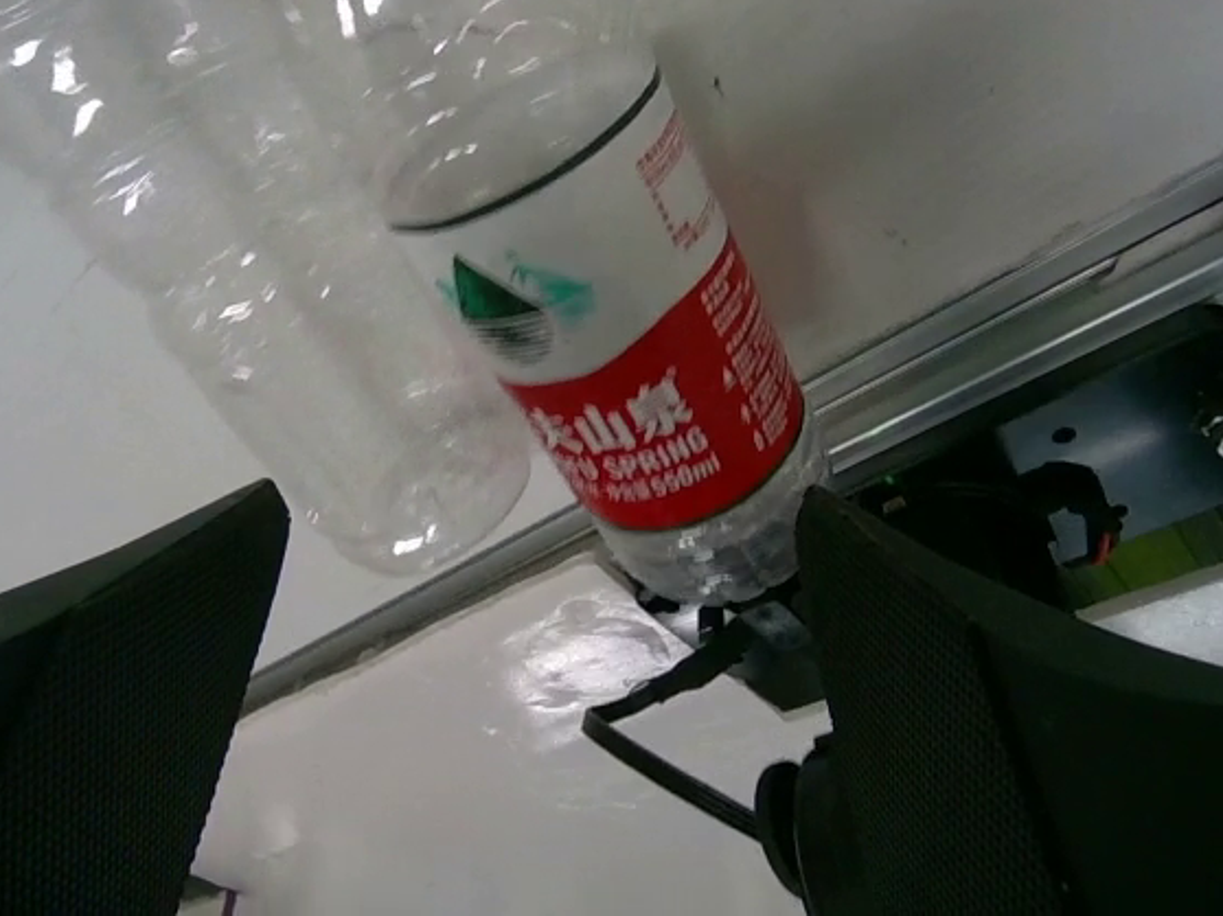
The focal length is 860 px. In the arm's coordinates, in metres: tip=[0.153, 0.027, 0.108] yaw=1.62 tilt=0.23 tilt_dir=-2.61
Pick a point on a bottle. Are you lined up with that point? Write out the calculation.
Bottle: pixel (454, 12)
Where the gripper would land: (563, 378)
Offset right in the image ≈ -0.032 m
Offset up in the image ≈ 0.055 m
Image right, in the arm's axes = (cos(yaw), sin(yaw)) = (cos(1.62), sin(1.62)) = (-0.049, 0.999)
Image up, in the arm's axes = (-sin(yaw), cos(yaw)) = (-0.999, -0.049)
Move = offset right × image right + offset up × image up = -0.032 × (-0.049, 0.999) + 0.055 × (-0.999, -0.049) = (-0.053, -0.035) m
Target = tip + move = (0.153, 0.027) + (-0.053, -0.035) = (0.100, -0.008) m
Length of the move = √((-0.053)² + (-0.035)²) = 0.064 m
Lined up (within 0.02 m)? 0.064 ≥ 0.02, so no
